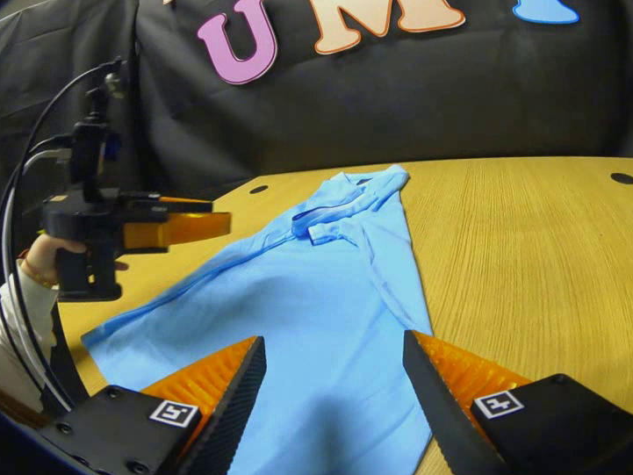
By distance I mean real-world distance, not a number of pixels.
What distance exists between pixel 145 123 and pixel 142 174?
9.48 inches

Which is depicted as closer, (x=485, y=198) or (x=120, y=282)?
(x=485, y=198)

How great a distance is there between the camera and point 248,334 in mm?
268

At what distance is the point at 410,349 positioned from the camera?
135 millimetres

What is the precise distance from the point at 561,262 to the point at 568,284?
3.9cm

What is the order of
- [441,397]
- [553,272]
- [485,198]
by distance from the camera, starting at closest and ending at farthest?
[441,397] → [553,272] → [485,198]

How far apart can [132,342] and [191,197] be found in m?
0.822

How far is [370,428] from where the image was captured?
0.150 metres

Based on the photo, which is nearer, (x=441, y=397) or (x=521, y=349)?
(x=441, y=397)

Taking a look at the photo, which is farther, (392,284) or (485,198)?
(485,198)

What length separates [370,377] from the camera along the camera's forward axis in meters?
0.193

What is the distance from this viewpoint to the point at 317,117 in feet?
2.189

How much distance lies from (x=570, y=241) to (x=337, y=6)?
714 mm

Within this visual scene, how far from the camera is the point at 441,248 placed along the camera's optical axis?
0.310 metres

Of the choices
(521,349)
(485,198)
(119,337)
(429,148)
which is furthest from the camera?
(429,148)

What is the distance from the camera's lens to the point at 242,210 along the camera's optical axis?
2.023 feet

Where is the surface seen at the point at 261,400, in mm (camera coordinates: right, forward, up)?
(-47, 193, -153)

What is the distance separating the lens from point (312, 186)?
65.1cm

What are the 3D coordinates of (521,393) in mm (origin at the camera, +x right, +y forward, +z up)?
(68, 62, -63)

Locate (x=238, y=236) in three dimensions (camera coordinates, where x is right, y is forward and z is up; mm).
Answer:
(-140, 492, 0)

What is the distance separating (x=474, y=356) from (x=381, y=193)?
39.2 cm

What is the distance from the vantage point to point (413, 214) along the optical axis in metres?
0.400

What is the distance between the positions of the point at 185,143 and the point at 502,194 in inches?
38.57
